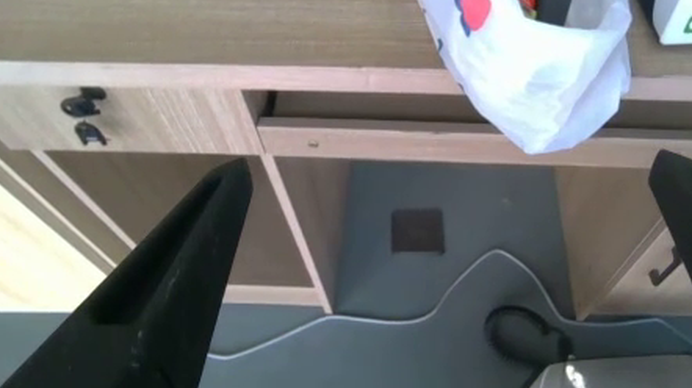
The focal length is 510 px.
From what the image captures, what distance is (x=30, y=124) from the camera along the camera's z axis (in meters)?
0.566

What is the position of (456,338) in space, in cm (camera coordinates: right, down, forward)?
(21.0, 27.6, 97.1)

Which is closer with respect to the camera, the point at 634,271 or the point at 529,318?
the point at 634,271

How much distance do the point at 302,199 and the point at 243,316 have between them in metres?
0.402

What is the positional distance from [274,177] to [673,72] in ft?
1.416

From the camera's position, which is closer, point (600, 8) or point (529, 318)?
point (600, 8)

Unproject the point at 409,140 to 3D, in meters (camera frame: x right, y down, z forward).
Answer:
(0.065, -0.054, 0.526)

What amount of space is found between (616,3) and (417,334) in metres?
0.742

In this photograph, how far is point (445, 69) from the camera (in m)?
0.426

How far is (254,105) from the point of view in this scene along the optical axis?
0.519m

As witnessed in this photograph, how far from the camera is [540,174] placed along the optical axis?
45.19 inches

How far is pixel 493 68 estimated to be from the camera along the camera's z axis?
33.0 centimetres

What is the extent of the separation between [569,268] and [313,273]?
0.525 meters

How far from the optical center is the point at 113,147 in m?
0.577

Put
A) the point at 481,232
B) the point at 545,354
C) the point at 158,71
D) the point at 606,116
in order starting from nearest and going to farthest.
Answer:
the point at 606,116, the point at 158,71, the point at 545,354, the point at 481,232

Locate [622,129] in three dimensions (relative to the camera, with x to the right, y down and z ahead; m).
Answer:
(0.274, -0.064, 0.491)

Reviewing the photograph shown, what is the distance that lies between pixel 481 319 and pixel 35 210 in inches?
29.41

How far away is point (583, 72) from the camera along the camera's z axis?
1.088 feet

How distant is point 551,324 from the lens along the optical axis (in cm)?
96.5

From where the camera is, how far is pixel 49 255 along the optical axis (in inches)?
32.02

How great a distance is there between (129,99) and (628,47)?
1.493ft

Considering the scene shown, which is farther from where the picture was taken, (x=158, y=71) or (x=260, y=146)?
(x=260, y=146)

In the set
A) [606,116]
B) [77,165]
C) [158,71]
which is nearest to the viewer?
[606,116]
